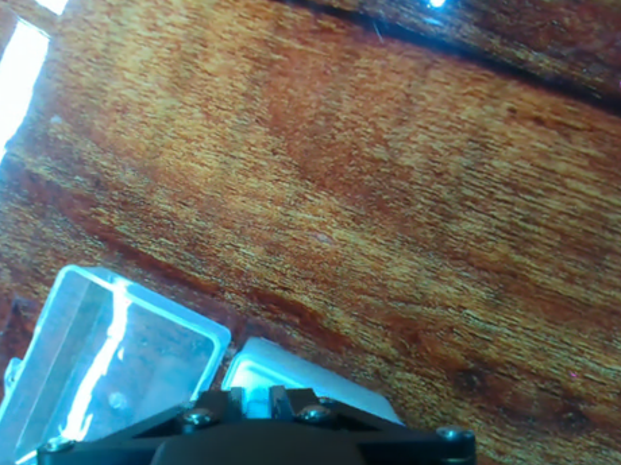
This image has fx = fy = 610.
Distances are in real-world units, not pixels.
Operator: Measure the spot at (563, 320) to the spot at (573, 111), straight line.
Robot: 11.0 centimeters.
Operator: how far the spot at (296, 45) from the spot at (488, 341)
Robot: 18.8 centimeters.
Operator: I need to know: is the spot at (573, 111) over 20 centimeters from the camera? (yes/no)
Robot: Yes.
Operator: Work out how far the spot at (498, 186) is from the camera's viewpoint.
Robot: 33.0 centimeters.
